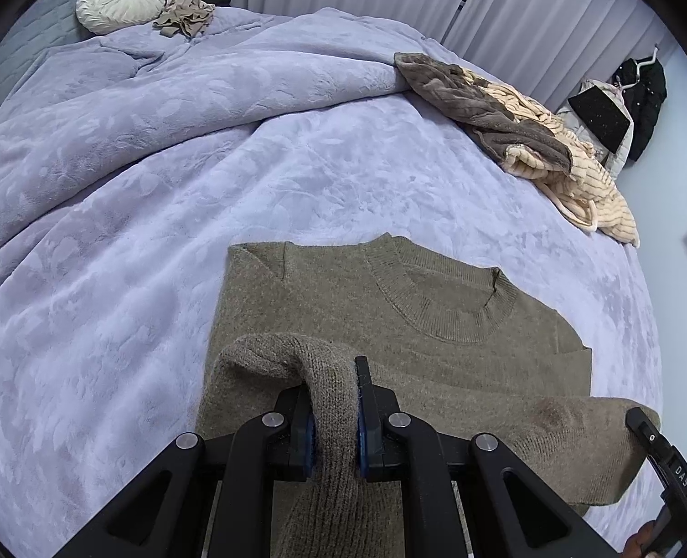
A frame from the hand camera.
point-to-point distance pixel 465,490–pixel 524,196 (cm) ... 47
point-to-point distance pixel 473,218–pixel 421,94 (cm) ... 29
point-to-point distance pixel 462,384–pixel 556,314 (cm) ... 19
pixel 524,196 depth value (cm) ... 38
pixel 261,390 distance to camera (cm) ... 11
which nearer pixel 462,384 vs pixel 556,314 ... pixel 462,384
